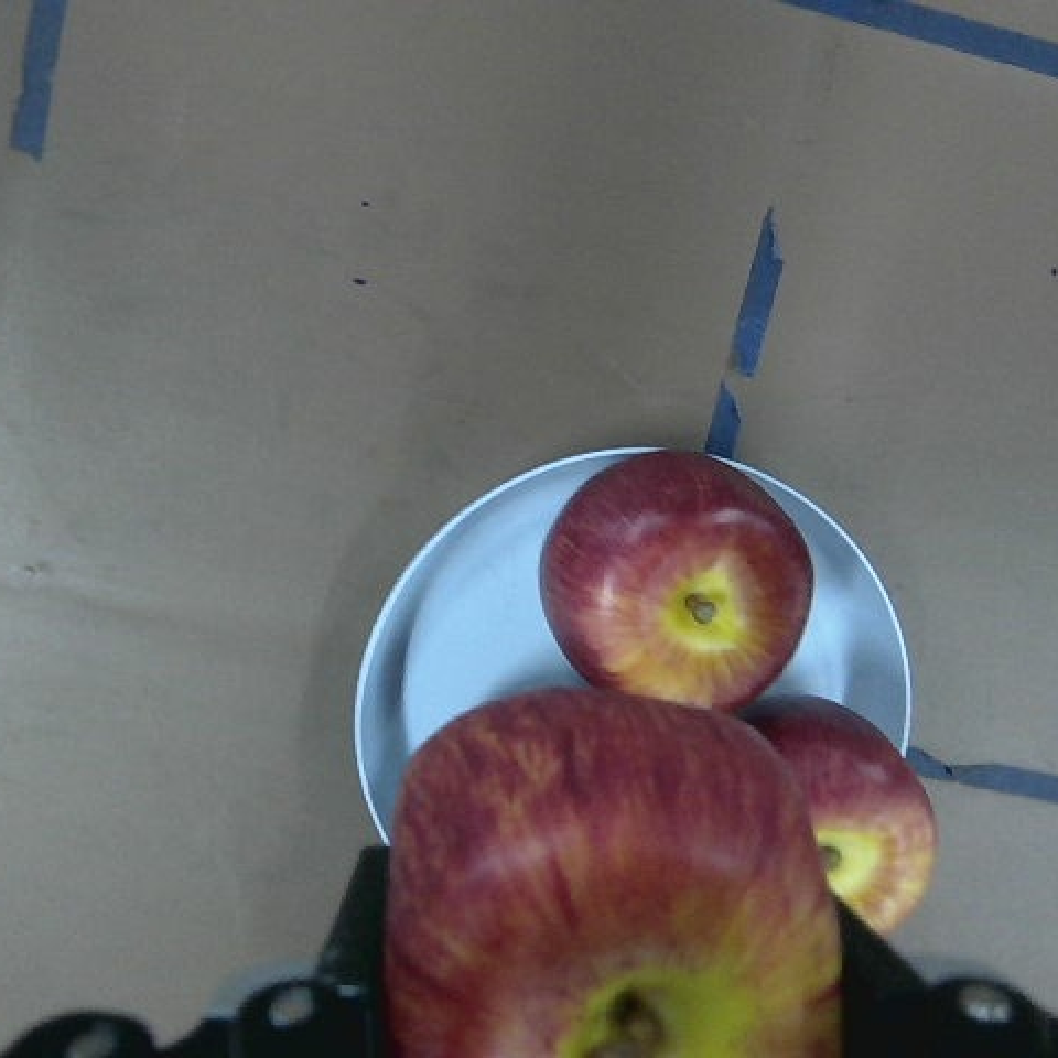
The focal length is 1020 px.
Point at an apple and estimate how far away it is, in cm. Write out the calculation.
Pixel: (611, 891)
Opposite edges: (391, 872), (823, 872)
Apparent size = 823 − 391 = 432 px
True size ≈ 5.3 cm
Depth = focal length × true size ÷ apparent size = 1020 × 5.3 ÷ 432 = 12.5 cm
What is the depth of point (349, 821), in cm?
35.5
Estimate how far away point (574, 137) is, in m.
0.320
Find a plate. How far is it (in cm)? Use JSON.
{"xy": [459, 640], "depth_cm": 34.1}
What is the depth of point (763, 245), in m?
0.328
